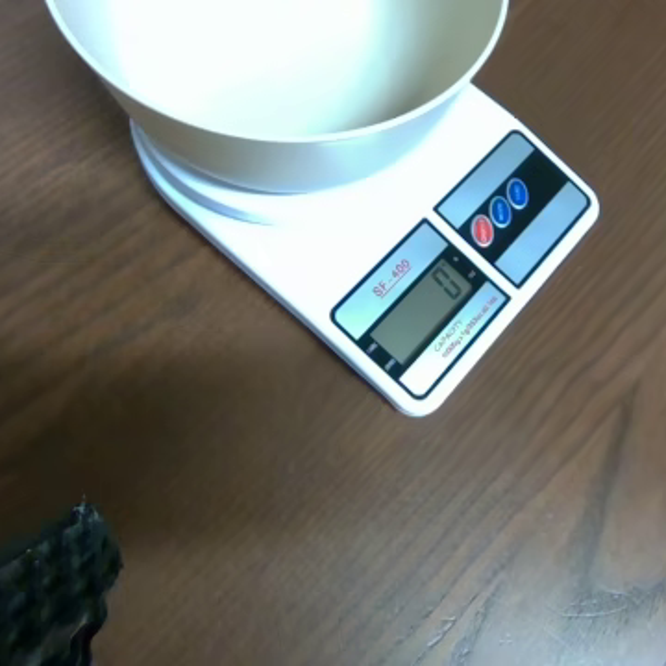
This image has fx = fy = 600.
Projected onto the approach axis, the distance from the fingertips to the scale at column 406, row 258 comes to 0.19m.
